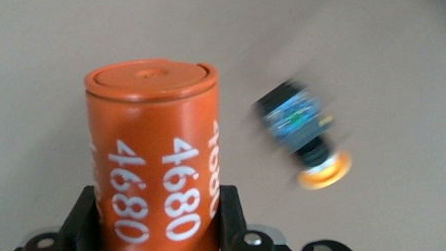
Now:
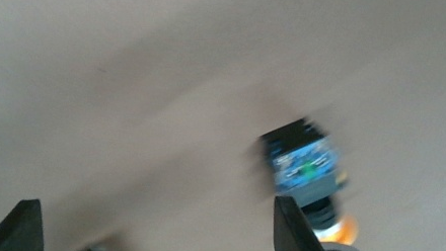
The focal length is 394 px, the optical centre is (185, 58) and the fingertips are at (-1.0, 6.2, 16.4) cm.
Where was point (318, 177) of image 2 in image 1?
[305, 122]
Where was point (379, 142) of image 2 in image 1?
[354, 84]
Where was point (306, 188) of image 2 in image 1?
[297, 133]
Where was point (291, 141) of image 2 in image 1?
[278, 98]
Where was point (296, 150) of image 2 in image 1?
[281, 104]
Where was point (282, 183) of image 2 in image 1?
[276, 134]
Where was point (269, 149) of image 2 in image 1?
[263, 110]
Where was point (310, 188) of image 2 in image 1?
[301, 133]
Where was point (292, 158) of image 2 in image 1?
[279, 112]
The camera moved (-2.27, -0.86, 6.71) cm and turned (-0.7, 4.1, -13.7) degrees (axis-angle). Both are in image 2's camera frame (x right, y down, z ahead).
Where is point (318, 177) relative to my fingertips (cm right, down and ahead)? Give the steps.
Match in image 1: (305, 122)
Lens distortion: small
Corrected for the turn = (305, 122) rotated by (0.7, -4.1, 13.7) degrees = (257, 139)
Parallax in x = 257 - 318 = -61 px
Pixels from centre = 257 - 185 = 72 px
Depth = (focal length · move right - pixels from centre · move ahead) / parallax = (394 · (-2.27) - 72 · 6.71) / (-61) = (-894.38 - 483.12) / (-61) = -1377.5 / (-61) = 22.6 cm
Right of the camera = (x - centre x) · depth / focal length = (318 - 185) · 22.6 / 394 = 7.6 cm
Down from the camera = (y - centre y) · depth / focal length = (177 - 58) · 22.6 / 394 = 6.8 cm
From the fingertips = (right, down, depth) - fingertips = (7.6, 6.8, 22.6) - (-1.0, 6.2, 16.4) = (8.6, 0.6, 6.2) cm
Would the fingertips close on that exact spot? no
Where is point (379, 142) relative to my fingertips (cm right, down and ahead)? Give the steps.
Match in image 1: (354, 84)
Lens distortion: small
Corrected for the turn = (354, 84) rotated by (0.7, -4.1, 13.7) degrees = (312, 113)
Parallax in x = 312 - 379 = -67 px
Pixels from centre = 312 - 185 = 127 px
Depth = (focal length · move right - pixels from centre · move ahead) / parallax = (394 · (-2.27) - 127 · 6.71) / (-67) = (-894.38 - 852.17) / (-67) = -1746.55 / (-67) = 26.1 cm
Right of the camera ≈ 13.0 cm
Down from the camera ≈ 5.6 cm
From the fingertips = (right, down, depth) - fingertips = (13.0, 5.6, 26.1) - (-1.0, 6.2, 16.4) = (14.0, -0.6, 9.7) cm
Would the fingertips close on that exact spot? no
